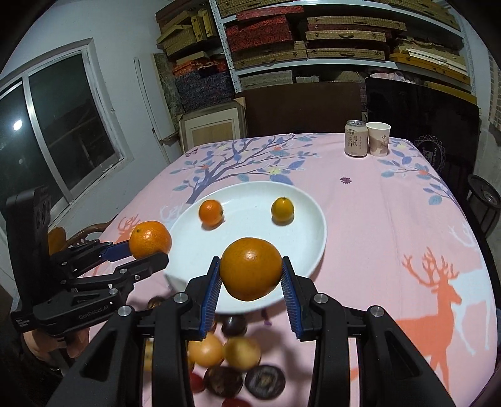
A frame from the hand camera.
the move from the drink can at (355, 138) to the darker orange fruit at (250, 268) in camera left/right, up/down, forward/back?
A) right 10.4 inches, down 8.7 inches, back 12.4 inches B) right 10.4 inches, up 8.7 inches, back 12.4 inches C) left 10.4 inches, down 8.7 inches, back 12.4 inches D) left 10.4 inches, up 8.7 inches, back 12.4 inches
Answer: C
The gripper's maximum opening is 1.9 inches. Is the darker orange fruit at (250, 268) narrow enough to go between the fingers?
A) Yes B) No
Answer: A
